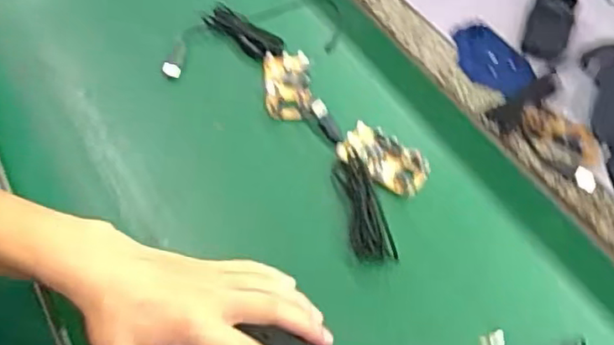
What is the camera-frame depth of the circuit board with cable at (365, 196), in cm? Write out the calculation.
Edges: (319, 99), (371, 263)
Real span across the view ≈ 15.5 cm
Apparent span = √((371 − 319)² + (263 − 99)²) = 172 px
Focal length ≈ 600 px
Distance = focal length × real span / apparent span = 600 × 15.5 / 172 = 54.1 cm
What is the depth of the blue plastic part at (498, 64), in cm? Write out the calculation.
Edges: (454, 30), (521, 89)
Real span across the view ≈ 9.5 cm
Apparent span = √((521 − 454)² + (89 − 30)²) = 89 px
Distance = focal length × real span / apparent span = 600 × 9.5 / 89 = 64.0 cm
